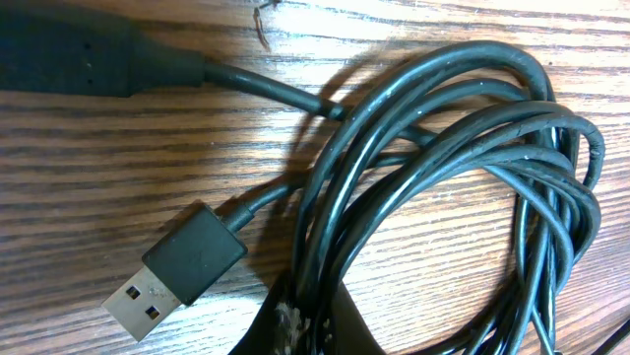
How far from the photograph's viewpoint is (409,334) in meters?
0.130

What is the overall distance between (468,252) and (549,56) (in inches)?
2.79

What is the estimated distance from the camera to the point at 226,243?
0.078 metres

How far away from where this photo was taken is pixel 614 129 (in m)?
0.121

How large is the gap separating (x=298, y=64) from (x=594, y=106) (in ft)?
0.357

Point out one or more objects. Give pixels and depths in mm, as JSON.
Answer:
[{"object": "USB plug", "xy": [161, 281], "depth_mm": 77}, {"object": "thick black plug housing", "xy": [68, 59], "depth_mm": 56}]

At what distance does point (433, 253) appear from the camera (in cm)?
11.4

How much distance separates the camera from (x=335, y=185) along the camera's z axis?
0.255 ft

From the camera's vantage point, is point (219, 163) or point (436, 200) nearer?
point (219, 163)

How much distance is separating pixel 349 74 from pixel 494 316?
0.125 metres

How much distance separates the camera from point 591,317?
0.608 feet

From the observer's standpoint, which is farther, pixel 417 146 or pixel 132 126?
pixel 417 146

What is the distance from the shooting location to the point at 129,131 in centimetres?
6.6

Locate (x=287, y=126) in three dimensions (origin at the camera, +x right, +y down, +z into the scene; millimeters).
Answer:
(-7, -12, 77)

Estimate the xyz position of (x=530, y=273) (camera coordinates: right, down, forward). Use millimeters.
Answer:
(85, 38, 125)

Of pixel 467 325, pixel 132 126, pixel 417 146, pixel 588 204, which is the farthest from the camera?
pixel 467 325

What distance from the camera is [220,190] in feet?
0.256

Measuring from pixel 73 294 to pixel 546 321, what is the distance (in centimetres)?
16.7
